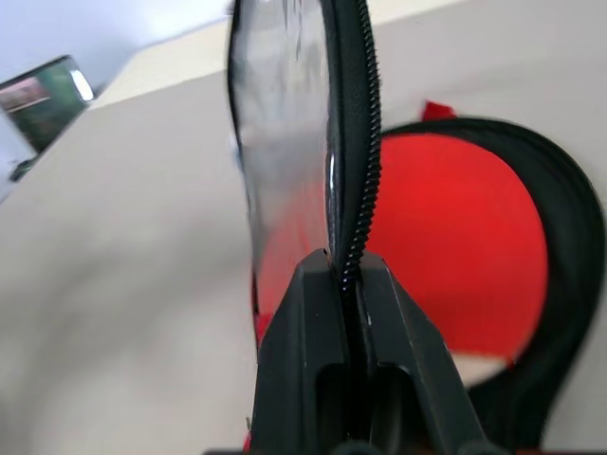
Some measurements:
Let me check the distance from pixel (369, 172) to pixel (349, 227). Use centimeters. Roughly is fine. Number only. 1
Determine whether pixel (311, 281) is positioned at a distance of less than 5.2 cm from the camera. no
What's the distance between pixel (354, 285) and pixel (18, 119) (centimeters)? Roughly is fine. Number only. 103
How far into the scene is pixel (349, 227), counting from the camera (centimeters)? Roughly is fine. Number only. 7
